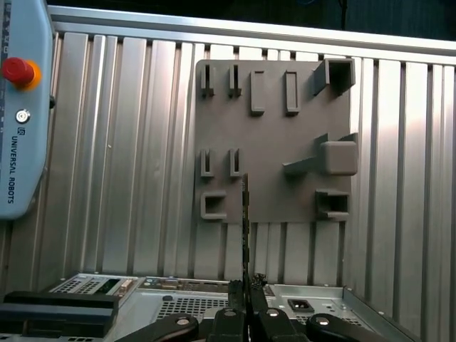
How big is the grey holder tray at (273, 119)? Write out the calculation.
Physical size ≈ 19.9 cm
Edges: (195, 141), (356, 140)
Apparent size = √((356 − 195)² + (141 − 140)²) = 161 px
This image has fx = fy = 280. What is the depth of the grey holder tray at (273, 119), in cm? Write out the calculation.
Depth = focal length × physical size / apparent size = 280 × 19.9 / 161 = 34.6 cm
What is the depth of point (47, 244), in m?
0.36
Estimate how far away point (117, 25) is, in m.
0.38
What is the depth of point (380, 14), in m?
1.23
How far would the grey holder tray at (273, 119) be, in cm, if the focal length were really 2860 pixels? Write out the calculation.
Depth = focal length × physical size / apparent size = 2860 × 19.9 / 161 = 353.5 cm
